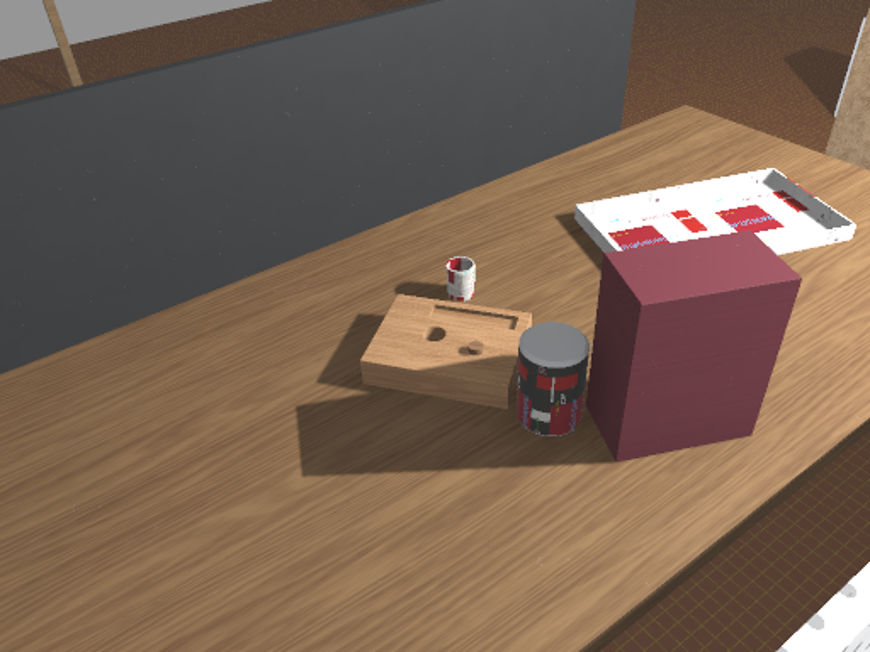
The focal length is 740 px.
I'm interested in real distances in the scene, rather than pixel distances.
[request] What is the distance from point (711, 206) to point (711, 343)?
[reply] 56 cm
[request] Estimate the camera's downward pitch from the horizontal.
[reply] 38 deg
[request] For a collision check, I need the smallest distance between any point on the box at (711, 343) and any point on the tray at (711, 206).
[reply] 21 cm
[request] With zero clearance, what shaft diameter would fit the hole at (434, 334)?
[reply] 3 cm
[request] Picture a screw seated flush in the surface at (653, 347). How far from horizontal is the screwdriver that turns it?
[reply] 0 deg
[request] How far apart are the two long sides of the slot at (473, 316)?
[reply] 3 cm
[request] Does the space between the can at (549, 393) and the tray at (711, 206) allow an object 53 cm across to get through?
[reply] no
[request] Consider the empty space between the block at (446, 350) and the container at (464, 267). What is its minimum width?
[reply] 5 cm
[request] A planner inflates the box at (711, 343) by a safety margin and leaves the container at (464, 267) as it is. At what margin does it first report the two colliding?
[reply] 25 cm
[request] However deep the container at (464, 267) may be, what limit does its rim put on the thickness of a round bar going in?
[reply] 3 cm
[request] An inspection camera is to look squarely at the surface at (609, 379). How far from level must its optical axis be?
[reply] 0 deg
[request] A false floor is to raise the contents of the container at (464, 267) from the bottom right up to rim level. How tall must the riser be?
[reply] 4 cm
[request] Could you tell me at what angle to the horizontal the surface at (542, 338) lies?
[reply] 0 deg
